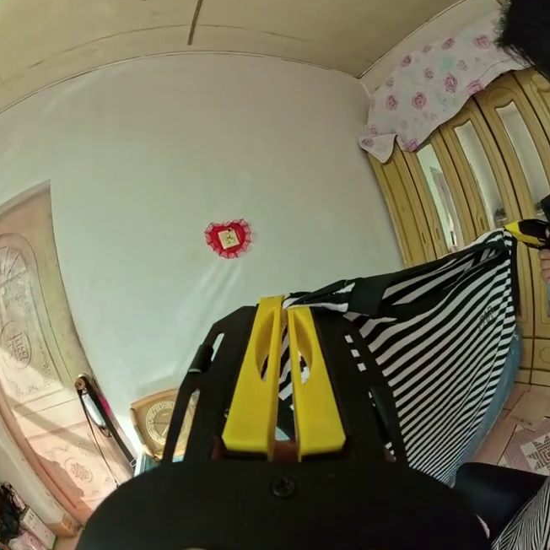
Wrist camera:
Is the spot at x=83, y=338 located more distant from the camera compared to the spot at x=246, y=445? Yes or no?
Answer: yes
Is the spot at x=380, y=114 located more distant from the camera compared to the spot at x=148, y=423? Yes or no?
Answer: yes
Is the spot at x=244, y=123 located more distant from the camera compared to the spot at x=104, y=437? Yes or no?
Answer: yes
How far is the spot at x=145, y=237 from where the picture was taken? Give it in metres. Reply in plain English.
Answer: 1.387 metres from the camera.
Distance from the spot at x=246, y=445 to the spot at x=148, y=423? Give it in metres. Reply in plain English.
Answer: I get 1.616 metres.
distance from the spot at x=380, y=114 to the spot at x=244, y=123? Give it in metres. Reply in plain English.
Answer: ~1.308 metres
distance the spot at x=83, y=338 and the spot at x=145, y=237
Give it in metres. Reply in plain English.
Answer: Estimated: 0.747 metres.
